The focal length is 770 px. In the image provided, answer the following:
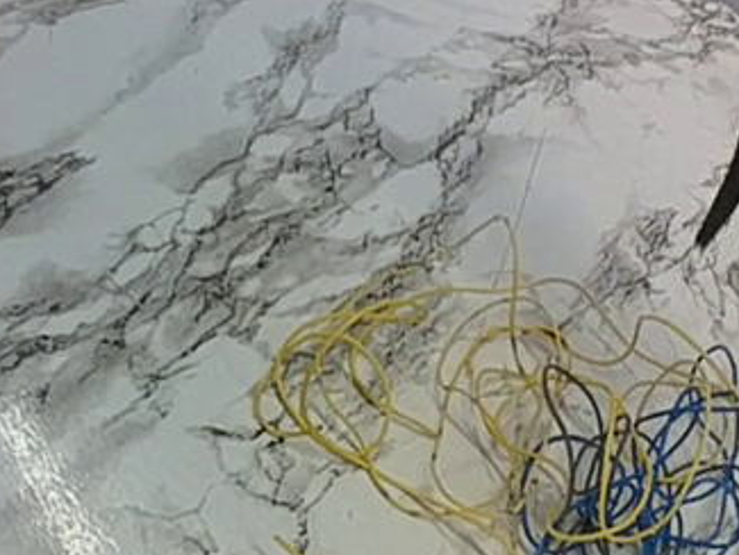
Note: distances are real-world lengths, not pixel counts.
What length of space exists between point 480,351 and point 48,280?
176 millimetres

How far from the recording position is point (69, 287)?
0.28 m

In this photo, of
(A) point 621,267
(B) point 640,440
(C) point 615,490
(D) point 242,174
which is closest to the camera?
(C) point 615,490

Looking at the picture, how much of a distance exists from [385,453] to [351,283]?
7.5cm

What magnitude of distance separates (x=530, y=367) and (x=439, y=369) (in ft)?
0.14

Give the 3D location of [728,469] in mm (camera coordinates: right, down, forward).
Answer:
(162, 85, 312)

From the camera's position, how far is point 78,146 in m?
0.32

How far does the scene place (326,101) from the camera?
0.38 m

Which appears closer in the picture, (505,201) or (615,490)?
(615,490)

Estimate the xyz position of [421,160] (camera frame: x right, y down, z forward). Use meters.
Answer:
(0.026, -0.057, 0.372)

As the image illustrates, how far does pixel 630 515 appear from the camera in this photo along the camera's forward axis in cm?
28.2

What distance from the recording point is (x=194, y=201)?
0.32 meters

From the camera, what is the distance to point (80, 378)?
0.26m

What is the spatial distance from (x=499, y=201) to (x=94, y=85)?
8.00 inches

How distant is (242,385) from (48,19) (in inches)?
8.97

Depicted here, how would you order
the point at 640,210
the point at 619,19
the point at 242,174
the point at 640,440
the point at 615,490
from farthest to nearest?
the point at 619,19 > the point at 640,210 > the point at 242,174 > the point at 640,440 > the point at 615,490

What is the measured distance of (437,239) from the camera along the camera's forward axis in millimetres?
345

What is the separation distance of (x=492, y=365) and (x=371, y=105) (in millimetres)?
150

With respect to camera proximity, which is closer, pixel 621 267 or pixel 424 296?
pixel 424 296

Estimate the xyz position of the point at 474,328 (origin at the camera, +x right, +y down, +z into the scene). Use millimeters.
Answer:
(44, 22, 323)

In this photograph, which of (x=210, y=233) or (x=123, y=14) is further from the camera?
(x=123, y=14)

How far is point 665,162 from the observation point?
433 millimetres

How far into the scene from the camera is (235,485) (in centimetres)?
25.6
